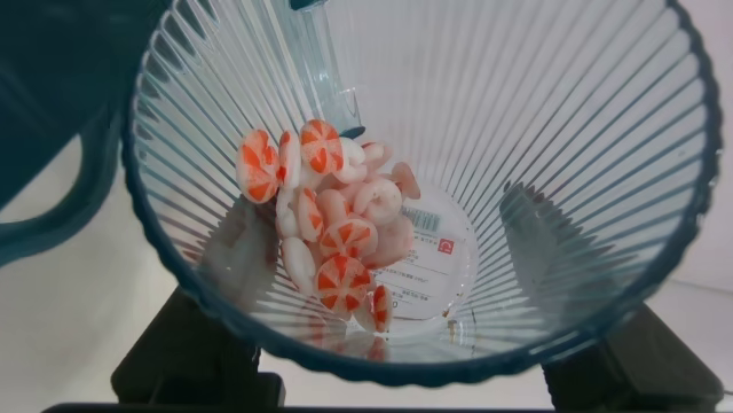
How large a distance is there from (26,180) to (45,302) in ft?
0.417

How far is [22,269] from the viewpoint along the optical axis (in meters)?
0.181

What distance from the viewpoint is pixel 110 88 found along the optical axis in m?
0.122

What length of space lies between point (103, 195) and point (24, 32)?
6.0 cm

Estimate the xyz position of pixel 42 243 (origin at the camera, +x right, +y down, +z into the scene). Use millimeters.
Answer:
(-93, 10, 107)

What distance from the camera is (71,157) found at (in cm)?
11.3

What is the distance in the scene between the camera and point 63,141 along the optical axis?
0.373 feet

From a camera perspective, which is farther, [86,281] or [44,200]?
[86,281]

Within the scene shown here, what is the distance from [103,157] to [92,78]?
2.9 centimetres

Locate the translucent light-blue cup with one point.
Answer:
(424, 182)

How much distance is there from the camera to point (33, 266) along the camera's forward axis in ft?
0.613

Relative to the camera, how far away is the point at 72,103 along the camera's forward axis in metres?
0.118

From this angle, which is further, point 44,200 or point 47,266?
point 47,266

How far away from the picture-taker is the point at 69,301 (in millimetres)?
210

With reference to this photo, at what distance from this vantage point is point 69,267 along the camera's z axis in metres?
0.206

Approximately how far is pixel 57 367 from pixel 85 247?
0.228 feet

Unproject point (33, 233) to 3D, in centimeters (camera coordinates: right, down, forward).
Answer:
(-9.3, 0.6, 10.4)
